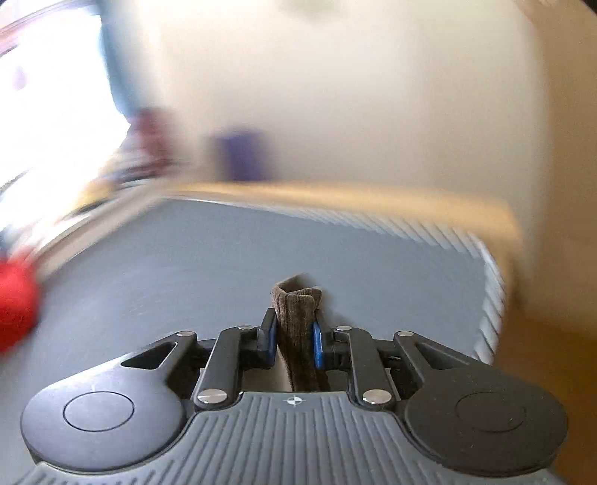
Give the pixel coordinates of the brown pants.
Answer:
[296,309]

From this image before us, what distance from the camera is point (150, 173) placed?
137.2cm

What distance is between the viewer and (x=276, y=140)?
115.1cm

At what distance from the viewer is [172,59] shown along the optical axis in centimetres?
117.1

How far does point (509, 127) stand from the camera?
550 millimetres

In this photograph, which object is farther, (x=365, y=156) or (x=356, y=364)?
(x=365, y=156)

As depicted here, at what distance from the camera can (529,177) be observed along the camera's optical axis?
57.5 cm

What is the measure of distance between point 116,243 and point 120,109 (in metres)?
0.994

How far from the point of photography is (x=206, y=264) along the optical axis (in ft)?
2.134

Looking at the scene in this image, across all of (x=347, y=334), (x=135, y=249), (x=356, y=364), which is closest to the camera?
(x=356, y=364)

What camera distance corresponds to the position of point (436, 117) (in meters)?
0.692

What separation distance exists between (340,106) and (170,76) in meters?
1.033

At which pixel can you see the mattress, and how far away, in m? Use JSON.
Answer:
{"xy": [223, 254], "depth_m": 0.668}

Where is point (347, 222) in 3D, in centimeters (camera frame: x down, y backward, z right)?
(-6.2, -61.0, 11.5)

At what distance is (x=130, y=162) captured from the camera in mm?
1304

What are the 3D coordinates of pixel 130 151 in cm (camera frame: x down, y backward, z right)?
(-58.0, -134.8, -96.6)

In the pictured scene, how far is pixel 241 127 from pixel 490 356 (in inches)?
51.23

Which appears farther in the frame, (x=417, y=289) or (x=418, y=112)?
(x=418, y=112)

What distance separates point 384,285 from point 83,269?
119.7 centimetres
